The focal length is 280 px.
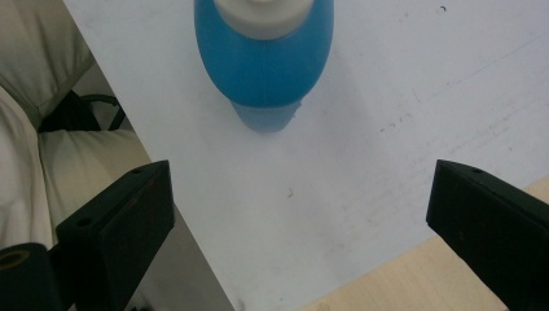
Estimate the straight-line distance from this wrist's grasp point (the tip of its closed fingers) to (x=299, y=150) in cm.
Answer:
15.3

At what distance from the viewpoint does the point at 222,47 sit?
96 mm

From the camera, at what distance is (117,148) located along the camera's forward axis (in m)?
0.403

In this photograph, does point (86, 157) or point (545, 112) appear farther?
point (86, 157)

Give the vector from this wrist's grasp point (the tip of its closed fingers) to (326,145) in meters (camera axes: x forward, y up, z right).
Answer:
(0.153, 0.015, 0.041)

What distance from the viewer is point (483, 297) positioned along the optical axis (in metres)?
0.273

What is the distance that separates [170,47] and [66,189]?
0.839 ft

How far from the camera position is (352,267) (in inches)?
10.56

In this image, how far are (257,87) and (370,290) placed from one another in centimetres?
24.9

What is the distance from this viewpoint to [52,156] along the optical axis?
38.2 cm

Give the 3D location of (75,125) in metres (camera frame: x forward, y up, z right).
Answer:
(0.493, 0.053, -0.349)

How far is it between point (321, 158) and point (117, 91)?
200 millimetres

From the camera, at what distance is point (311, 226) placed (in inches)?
10.48

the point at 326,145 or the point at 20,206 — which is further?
the point at 20,206

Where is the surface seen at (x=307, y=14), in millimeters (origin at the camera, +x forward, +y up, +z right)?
(91, 45, 11)

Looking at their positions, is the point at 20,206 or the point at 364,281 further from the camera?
the point at 20,206

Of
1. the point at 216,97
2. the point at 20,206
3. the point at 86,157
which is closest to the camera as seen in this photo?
the point at 216,97

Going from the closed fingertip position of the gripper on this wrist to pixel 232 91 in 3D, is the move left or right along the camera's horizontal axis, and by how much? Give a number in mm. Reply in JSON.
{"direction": "left", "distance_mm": 24}

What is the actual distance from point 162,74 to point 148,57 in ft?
0.066

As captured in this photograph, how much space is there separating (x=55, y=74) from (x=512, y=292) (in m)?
0.541

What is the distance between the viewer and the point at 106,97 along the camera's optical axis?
2.489ft

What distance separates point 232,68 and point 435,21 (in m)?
0.255

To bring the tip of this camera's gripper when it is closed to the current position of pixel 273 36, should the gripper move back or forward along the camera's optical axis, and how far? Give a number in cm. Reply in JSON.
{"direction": "back", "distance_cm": 2.6}

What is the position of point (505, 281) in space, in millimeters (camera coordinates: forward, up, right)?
(68, -31, 57)

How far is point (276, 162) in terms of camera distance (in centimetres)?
26.4

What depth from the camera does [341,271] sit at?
26.8 centimetres

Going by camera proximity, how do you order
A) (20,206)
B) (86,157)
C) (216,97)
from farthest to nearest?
(86,157) > (20,206) > (216,97)
